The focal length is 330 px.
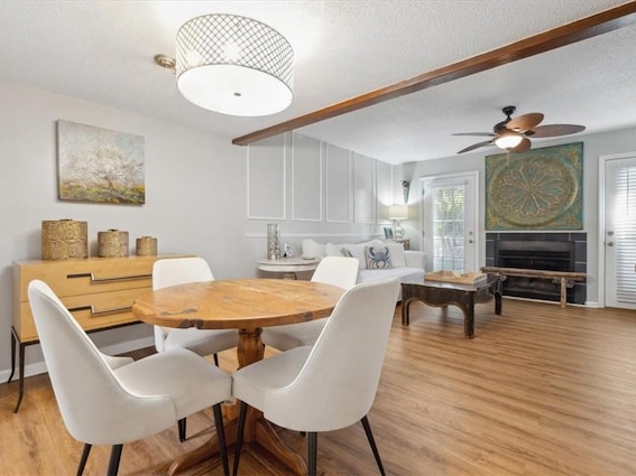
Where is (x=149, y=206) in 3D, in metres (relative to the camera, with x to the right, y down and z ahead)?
(-1.59, -0.30, 3.08)

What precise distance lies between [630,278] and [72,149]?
640 centimetres

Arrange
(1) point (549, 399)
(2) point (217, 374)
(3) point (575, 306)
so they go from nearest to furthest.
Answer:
(2) point (217, 374), (1) point (549, 399), (3) point (575, 306)

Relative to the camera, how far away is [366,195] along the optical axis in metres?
5.72

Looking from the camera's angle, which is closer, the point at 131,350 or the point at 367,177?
the point at 131,350

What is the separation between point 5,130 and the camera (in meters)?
2.34

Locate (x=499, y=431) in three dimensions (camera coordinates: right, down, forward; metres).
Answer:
(0.94, 1.01, 1.74)

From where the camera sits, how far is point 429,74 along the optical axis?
226 centimetres

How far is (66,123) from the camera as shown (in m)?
2.58

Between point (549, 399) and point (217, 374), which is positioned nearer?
point (217, 374)

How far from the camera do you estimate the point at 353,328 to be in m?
1.08

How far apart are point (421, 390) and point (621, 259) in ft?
13.2

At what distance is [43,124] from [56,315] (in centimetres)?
236

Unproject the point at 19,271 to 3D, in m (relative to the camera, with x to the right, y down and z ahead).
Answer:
(-1.86, 0.21, 2.02)

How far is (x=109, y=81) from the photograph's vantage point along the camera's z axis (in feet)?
7.71

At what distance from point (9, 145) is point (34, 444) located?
2034 millimetres

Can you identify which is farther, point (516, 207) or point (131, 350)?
point (516, 207)

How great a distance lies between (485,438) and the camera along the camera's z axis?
1.69 meters

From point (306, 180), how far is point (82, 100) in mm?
2635

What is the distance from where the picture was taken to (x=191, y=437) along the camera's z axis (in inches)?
66.5

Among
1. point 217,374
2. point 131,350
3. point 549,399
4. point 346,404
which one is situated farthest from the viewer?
point 131,350

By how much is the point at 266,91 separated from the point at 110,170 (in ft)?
6.41

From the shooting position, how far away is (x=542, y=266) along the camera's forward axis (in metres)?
4.96
